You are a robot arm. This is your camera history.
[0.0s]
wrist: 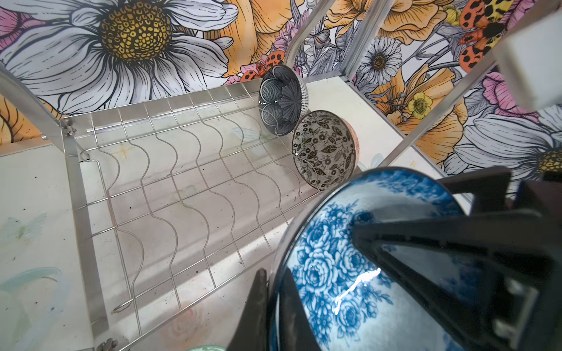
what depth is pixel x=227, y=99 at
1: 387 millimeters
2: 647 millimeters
1: 387 millimeters
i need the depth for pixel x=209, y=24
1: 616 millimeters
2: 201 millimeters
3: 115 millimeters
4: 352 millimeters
4: 352 millimeters
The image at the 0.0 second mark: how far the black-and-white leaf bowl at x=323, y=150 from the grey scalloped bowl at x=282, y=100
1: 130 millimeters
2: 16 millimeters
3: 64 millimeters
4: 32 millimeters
1: 130 millimeters
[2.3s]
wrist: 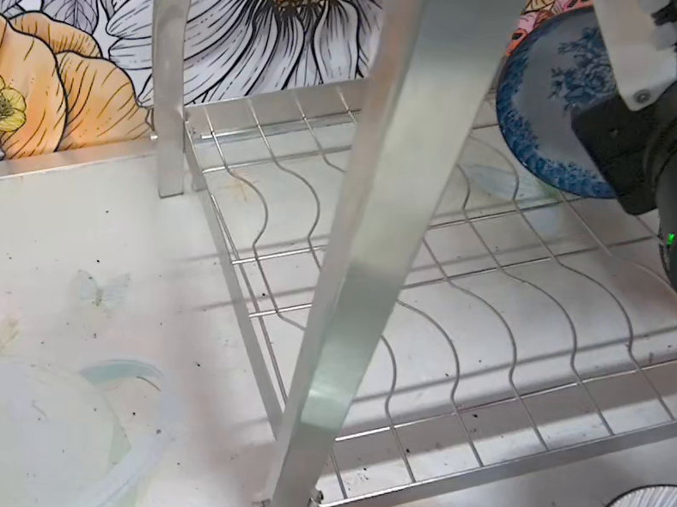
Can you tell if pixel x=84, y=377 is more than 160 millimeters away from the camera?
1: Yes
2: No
1: Yes
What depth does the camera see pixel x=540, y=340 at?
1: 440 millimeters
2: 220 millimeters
1: 440 millimeters
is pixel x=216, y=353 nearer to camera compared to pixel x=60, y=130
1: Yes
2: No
1: Yes
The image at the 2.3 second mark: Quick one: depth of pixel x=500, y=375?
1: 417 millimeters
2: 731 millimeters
1: 417 millimeters
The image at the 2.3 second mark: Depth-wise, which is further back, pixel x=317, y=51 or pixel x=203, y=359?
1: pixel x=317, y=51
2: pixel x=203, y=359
1: pixel x=317, y=51
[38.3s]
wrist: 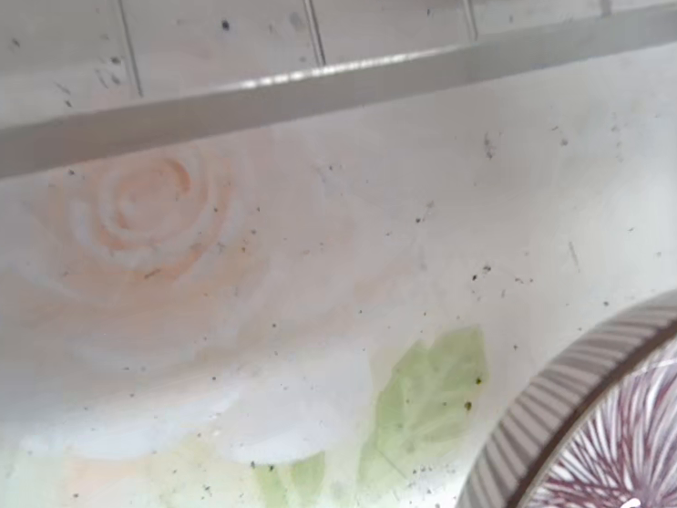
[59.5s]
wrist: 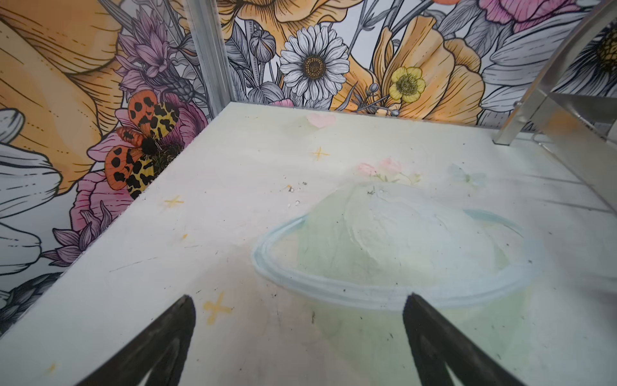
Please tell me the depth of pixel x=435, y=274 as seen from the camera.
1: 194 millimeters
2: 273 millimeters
1: 194 millimeters
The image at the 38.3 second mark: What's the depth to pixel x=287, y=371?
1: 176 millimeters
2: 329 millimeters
1: 176 millimeters
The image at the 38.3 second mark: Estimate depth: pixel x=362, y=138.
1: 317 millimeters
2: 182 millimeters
2: 182 millimeters
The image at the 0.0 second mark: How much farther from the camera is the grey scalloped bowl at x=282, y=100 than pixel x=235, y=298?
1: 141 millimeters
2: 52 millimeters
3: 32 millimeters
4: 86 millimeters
1: 141 millimeters
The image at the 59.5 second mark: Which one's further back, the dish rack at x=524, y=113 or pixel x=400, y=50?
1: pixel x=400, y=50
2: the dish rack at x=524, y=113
1: pixel x=400, y=50
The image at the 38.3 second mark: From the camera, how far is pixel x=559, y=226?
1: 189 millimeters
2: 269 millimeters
1: 189 millimeters
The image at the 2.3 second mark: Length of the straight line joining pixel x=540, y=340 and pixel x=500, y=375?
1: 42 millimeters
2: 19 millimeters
1: 42 millimeters
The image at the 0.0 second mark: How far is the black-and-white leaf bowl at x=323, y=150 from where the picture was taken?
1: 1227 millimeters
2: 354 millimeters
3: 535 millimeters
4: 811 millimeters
2: 354 millimeters
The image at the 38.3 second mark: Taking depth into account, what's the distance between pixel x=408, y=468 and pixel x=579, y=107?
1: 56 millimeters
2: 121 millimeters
2: 121 millimeters
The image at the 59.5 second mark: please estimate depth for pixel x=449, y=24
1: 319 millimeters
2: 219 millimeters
1: 319 millimeters
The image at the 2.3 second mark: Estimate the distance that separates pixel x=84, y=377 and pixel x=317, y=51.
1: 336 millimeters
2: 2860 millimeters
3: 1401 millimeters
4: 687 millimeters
1: 336 millimeters
